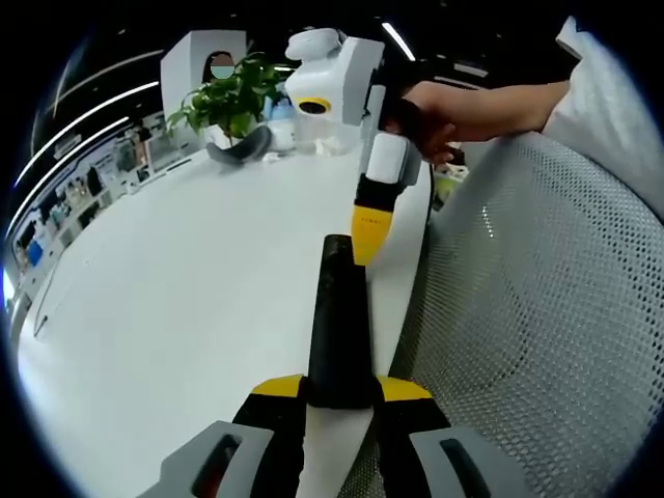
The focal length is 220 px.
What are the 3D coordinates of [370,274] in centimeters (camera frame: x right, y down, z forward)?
(2.4, 0.6, 18.9)

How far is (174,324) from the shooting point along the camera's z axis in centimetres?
14.6

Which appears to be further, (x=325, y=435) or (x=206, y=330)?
(x=206, y=330)

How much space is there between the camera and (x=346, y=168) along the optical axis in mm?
395

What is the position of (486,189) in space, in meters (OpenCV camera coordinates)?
(0.136, -0.074, 0.167)

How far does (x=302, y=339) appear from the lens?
144 mm

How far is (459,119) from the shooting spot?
12.7 centimetres

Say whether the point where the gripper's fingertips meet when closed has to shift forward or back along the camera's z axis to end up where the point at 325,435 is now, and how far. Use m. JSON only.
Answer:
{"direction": "back", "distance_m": 0.027}

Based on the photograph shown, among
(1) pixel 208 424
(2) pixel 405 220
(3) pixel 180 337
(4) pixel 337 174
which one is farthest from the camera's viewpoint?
(4) pixel 337 174

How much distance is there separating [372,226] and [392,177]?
0.04 m

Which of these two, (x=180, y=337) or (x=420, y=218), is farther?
(x=420, y=218)

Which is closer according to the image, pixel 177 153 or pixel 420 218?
pixel 420 218

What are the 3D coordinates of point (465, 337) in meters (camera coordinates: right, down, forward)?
(0.087, 0.050, 0.133)

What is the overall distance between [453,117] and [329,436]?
23.3cm

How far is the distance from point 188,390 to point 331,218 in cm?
22.8

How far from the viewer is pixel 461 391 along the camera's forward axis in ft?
0.36

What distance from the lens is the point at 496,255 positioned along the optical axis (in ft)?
0.46

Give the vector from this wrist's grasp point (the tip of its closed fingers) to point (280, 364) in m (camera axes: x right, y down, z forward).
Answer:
(-0.039, 0.014, 0.006)

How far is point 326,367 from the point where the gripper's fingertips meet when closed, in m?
0.02

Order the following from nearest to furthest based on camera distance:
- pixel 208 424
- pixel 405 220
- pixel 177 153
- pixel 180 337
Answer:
pixel 208 424 → pixel 180 337 → pixel 405 220 → pixel 177 153

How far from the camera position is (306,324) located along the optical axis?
15.3cm

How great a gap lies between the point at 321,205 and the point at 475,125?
21.0 cm

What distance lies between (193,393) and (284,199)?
26.8cm

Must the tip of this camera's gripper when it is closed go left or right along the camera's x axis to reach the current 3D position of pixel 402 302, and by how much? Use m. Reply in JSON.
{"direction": "right", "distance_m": 0.048}

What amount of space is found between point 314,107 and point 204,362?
209 millimetres

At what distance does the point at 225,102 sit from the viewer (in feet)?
1.26

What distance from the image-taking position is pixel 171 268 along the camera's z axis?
0.652 feet
